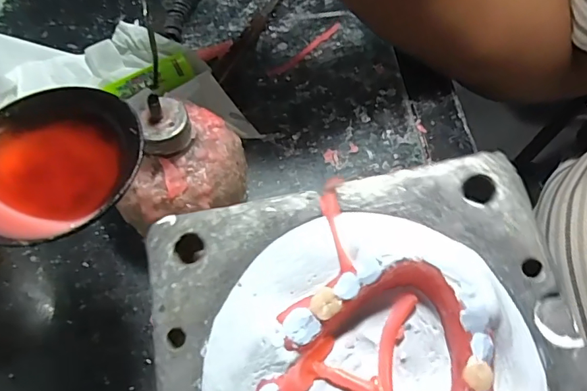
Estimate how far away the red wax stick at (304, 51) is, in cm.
35.2
